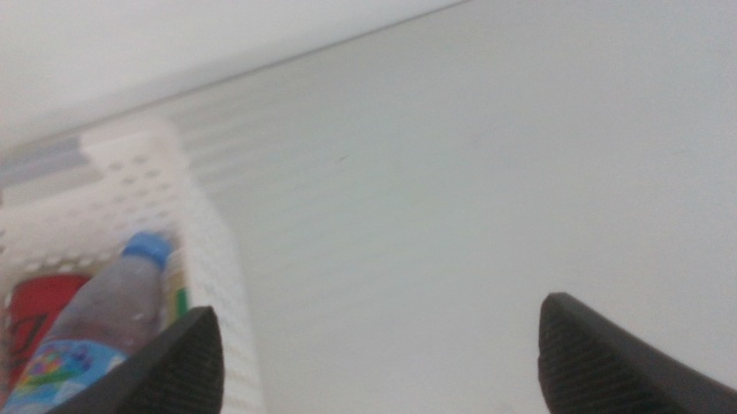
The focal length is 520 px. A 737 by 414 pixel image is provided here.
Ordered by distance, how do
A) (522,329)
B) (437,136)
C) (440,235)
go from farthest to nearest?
(437,136)
(440,235)
(522,329)

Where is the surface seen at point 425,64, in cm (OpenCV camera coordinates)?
(5.3, -13.0, 47.8)

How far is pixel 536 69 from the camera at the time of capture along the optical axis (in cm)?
46.4

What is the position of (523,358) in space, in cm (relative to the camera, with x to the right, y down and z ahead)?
(10.8, 10.6, 36.4)

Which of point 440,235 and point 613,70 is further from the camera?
point 613,70

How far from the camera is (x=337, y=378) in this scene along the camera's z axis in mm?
371

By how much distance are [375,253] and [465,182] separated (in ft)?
0.310

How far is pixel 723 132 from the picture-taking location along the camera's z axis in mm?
418

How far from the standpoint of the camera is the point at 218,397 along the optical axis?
4.54 inches

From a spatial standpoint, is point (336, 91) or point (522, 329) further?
point (336, 91)

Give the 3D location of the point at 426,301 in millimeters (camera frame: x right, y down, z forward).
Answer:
(44, 71, 388)

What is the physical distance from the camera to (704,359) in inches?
13.82

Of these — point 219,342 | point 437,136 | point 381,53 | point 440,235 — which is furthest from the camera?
point 381,53

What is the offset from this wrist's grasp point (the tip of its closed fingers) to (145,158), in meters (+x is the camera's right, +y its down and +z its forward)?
(-0.132, -0.059, 0.182)

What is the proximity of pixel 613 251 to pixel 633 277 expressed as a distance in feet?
0.076

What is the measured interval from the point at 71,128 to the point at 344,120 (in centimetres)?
24.6

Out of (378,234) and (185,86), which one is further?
(185,86)

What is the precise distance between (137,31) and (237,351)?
253 mm

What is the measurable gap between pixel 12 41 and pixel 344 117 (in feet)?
0.831

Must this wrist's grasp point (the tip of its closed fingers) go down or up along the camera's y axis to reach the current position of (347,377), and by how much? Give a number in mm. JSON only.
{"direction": "down", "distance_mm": 90}

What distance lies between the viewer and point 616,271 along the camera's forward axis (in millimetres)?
382

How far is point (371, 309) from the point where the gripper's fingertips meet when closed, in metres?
0.274

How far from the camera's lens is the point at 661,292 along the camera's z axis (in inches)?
14.66

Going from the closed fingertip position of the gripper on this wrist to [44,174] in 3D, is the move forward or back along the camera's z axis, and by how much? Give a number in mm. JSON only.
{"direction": "forward", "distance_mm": 171}

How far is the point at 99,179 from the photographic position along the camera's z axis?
30.5 cm

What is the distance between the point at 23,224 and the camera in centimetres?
32.0

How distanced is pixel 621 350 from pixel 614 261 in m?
0.326
